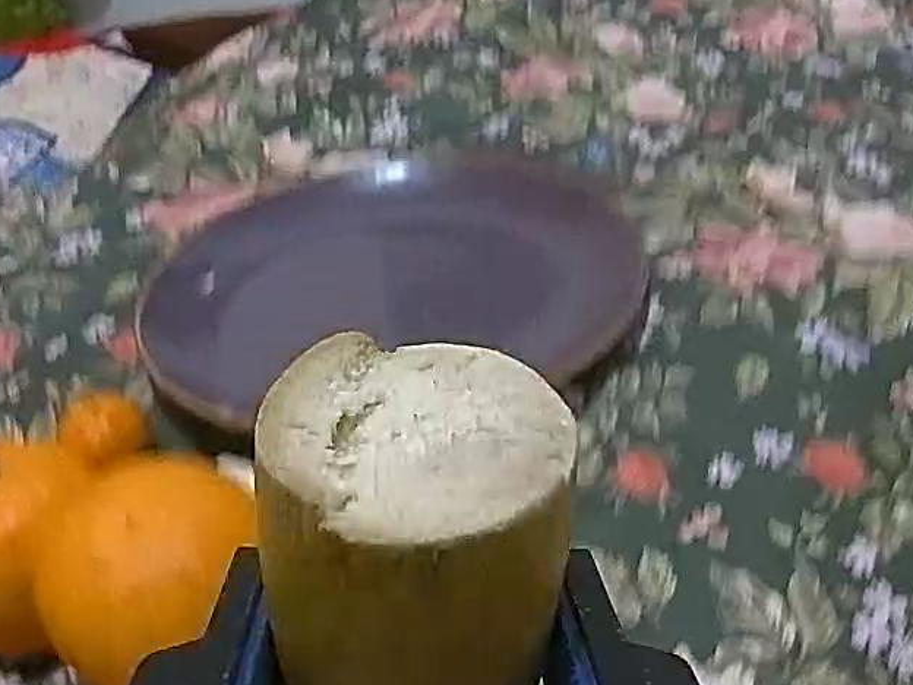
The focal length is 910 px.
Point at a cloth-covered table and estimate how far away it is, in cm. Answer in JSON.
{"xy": [869, 413], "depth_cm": 27.7}
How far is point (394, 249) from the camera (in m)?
0.377
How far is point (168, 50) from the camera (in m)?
1.056
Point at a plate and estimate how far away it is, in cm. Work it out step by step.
Location: (394, 281)
Opposite edges: (138, 336), (640, 245)
Apparent span = √((640 − 138)² + (336 − 245)²) = 510 px
Physical span ≈ 19.4 cm
Depth = focal length × physical span ÷ apparent span = 910 × 19.4 ÷ 510 = 34.6 cm
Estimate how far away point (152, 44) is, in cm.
106.1
